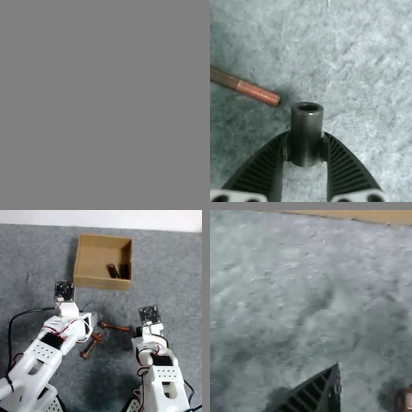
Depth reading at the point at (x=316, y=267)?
0.201m.

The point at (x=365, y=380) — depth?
0.182m.

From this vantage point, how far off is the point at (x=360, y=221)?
0.215m.

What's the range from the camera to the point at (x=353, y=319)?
0.193m.

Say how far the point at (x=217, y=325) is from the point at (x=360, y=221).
0.101m.

